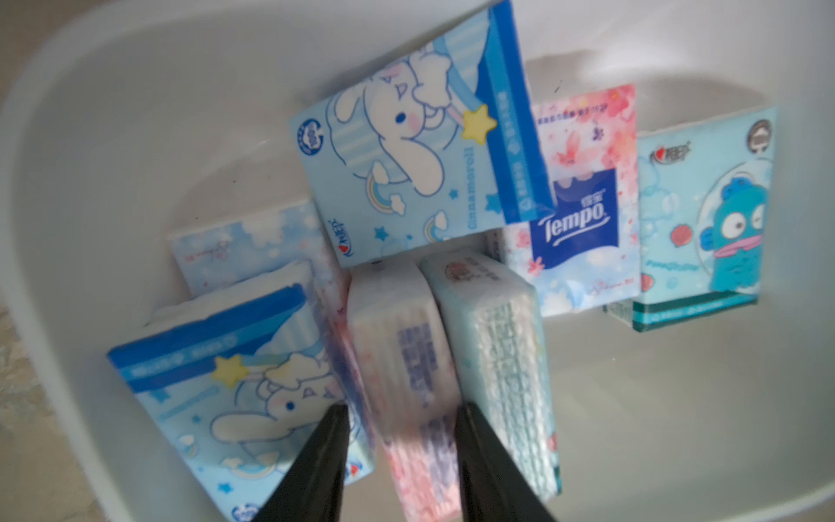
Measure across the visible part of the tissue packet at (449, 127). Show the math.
True size ≈ 7.0 cm
Edge pixels: (303, 165), (529, 107)
Size in pixels = √((529 − 303)² + (165 − 107)²) = 233 px
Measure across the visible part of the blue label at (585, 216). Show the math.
True size ≈ 3.2 cm
Edge pixels: (530, 230), (617, 209)
Size in pixels = √((617 − 530)² + (230 − 209)²) = 89 px
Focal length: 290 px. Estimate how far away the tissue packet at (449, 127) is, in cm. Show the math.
Distance from the camera = focal length × true size / size in pixels = 290 × 7.0 / 233 = 8.7 cm
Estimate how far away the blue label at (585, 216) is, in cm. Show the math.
Distance from the camera = focal length × true size / size in pixels = 290 × 3.2 / 89 = 10.4 cm
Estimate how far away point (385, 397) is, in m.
0.086
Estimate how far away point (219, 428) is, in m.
0.081
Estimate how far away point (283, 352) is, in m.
0.078
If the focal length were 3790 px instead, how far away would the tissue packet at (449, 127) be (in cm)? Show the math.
Distance from the camera = focal length × true size / size in pixels = 3790 × 7.0 / 233 = 113.9 cm
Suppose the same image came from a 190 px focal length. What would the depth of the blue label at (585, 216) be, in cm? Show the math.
Distance from the camera = focal length × true size / size in pixels = 190 × 3.2 / 89 = 6.8 cm
